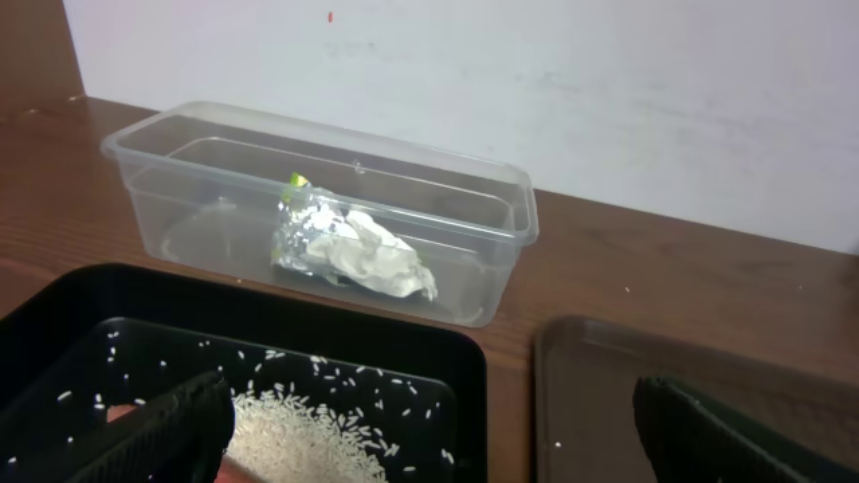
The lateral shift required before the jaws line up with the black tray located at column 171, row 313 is 178 mm to the left.
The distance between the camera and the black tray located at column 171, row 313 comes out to 294 mm.
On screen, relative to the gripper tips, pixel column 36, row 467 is lower.
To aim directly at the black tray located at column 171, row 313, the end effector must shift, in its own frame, down.
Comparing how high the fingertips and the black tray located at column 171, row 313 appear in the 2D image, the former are lower.
